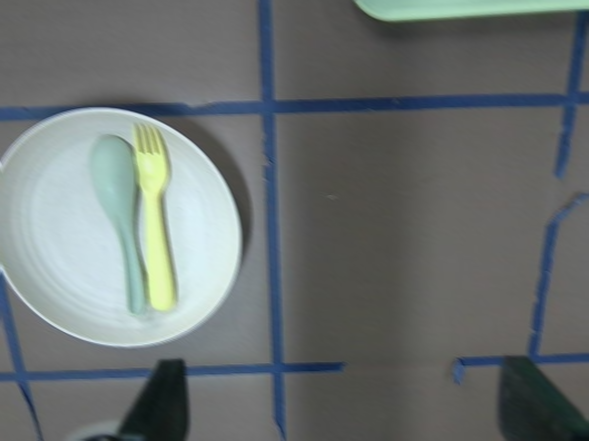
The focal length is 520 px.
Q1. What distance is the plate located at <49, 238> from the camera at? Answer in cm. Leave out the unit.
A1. 43.6

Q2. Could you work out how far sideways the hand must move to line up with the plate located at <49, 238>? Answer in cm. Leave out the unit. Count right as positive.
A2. -23.1

